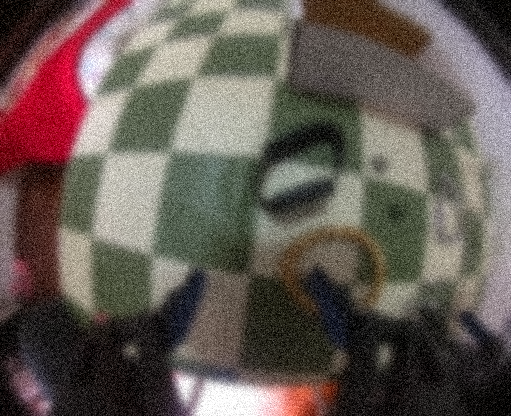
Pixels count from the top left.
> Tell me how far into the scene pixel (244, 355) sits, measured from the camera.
It's 12.4 cm away.
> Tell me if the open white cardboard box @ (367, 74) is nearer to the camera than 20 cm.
yep
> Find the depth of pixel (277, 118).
Roughly 13.8 cm.
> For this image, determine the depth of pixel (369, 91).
Close to 12.0 cm.
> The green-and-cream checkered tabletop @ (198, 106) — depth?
I'd say 14.1 cm.
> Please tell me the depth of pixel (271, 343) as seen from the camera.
It's 12.4 cm away.
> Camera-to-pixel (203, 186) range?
13.5 cm from the camera.
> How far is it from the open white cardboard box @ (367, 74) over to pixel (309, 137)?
7.6 cm
